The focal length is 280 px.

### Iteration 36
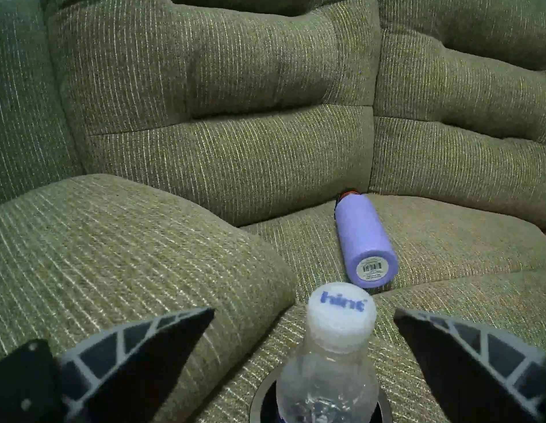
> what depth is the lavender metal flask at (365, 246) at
36.4 cm
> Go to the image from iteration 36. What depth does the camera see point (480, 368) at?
5.7 cm
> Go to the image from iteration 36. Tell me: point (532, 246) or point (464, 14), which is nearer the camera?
point (532, 246)

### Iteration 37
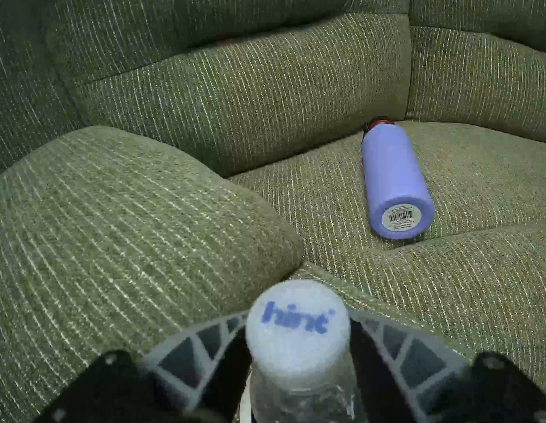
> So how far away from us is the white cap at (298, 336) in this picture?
9.0 cm
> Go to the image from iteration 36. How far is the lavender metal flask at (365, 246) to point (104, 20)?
49.1 cm
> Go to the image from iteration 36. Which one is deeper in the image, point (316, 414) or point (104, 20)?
point (104, 20)
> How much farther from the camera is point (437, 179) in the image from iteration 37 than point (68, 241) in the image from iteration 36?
17.2 cm
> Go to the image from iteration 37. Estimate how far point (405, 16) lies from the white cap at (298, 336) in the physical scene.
64.2 cm
